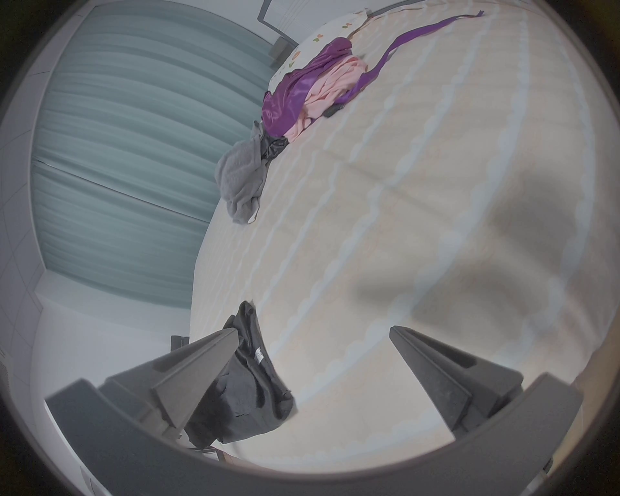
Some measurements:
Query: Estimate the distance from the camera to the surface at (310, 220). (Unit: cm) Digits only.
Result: 22.3
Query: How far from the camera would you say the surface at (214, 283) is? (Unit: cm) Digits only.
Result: 56.2
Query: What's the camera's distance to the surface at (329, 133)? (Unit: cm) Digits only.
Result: 24.8
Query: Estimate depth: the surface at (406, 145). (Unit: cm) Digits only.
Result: 13.7
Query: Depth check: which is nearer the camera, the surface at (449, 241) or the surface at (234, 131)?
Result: surface at (449, 241)
